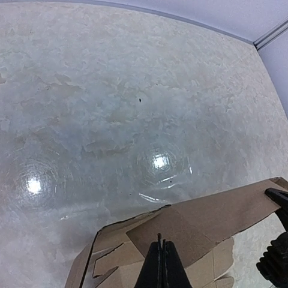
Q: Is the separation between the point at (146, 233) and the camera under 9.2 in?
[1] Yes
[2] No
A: [1] Yes
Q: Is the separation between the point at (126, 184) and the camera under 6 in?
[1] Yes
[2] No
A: [2] No
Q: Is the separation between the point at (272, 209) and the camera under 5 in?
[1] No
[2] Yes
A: [1] No
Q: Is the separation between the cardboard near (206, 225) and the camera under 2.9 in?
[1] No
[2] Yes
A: [1] No
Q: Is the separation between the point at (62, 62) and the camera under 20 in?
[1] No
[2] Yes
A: [2] Yes
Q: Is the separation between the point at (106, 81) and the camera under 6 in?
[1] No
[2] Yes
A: [1] No
